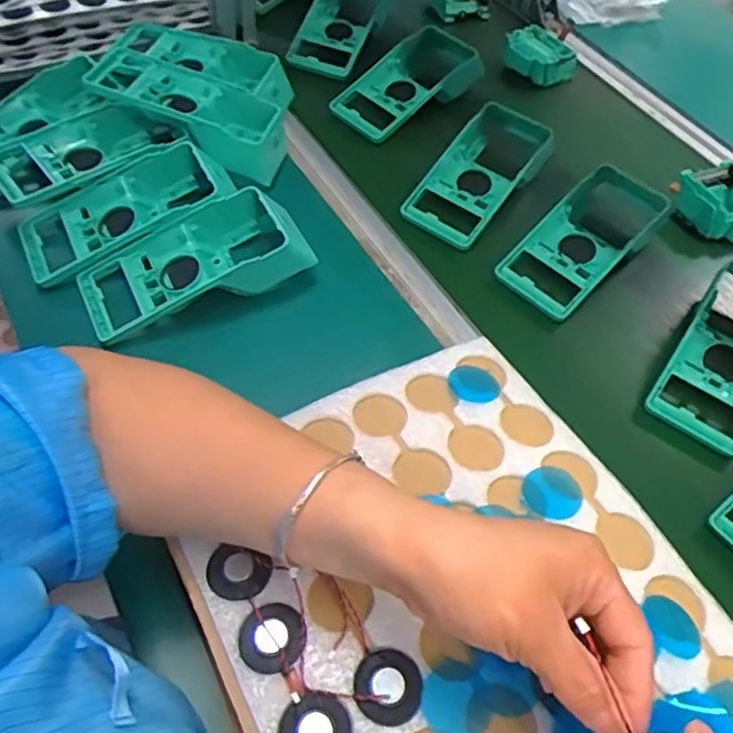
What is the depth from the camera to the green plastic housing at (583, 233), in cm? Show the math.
Edges: (523, 299), (640, 182)
Actual size across the view ≈ 15.4 cm
Size in pixels = √((640 − 523)² + (299 − 182)²) = 165 px
Focal length ≈ 660 px
Depth = focal length × actual size / size in pixels = 660 × 15.4 / 165 = 61.6 cm
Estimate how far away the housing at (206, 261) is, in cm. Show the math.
Edges: (87, 312), (297, 226)
Actual size across the view ≈ 18.9 cm
Size in pixels = √((297 − 87)² + (312 − 226)²) = 227 px
Depth = focal length × actual size / size in pixels = 660 × 18.9 / 227 = 55.0 cm
